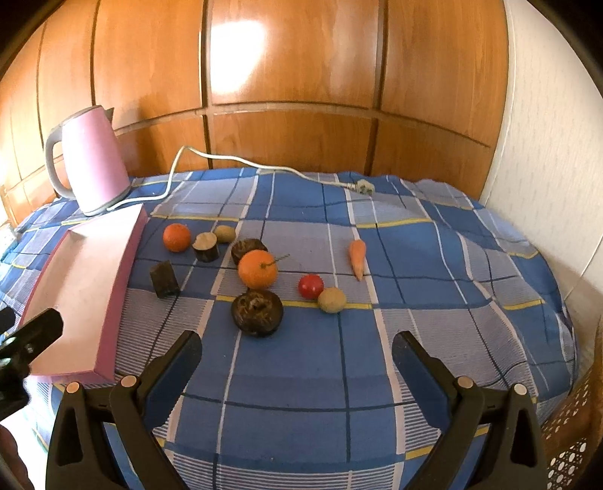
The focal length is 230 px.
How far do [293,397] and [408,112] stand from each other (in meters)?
0.577

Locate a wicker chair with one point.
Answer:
(577,422)

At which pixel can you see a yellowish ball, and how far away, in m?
[332,300], 0.215 m

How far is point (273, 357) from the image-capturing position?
18.4cm

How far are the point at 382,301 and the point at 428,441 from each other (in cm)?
15.4

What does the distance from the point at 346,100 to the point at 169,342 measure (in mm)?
533

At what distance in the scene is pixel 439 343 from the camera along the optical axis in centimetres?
19.3

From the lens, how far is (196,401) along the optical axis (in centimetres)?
14.5

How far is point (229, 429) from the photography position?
131 mm

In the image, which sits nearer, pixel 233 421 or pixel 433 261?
pixel 233 421

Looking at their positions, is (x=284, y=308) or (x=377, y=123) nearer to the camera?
(x=284, y=308)

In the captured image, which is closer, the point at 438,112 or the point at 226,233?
the point at 226,233

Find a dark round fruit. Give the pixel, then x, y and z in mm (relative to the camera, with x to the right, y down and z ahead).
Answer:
(257,312), at (-33, 42, 195)

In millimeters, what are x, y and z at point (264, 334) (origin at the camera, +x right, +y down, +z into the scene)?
(-28, 62, 194)

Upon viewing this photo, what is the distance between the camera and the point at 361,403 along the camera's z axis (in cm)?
15.0

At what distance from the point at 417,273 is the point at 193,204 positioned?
1.236ft

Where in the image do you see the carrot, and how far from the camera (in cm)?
[357, 256], 27.5 cm

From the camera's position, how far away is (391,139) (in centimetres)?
45.8

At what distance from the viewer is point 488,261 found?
26.1 cm

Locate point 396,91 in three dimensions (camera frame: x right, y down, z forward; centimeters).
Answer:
(22.2, -38.2, 37.5)

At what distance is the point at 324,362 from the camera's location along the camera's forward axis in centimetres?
18.2
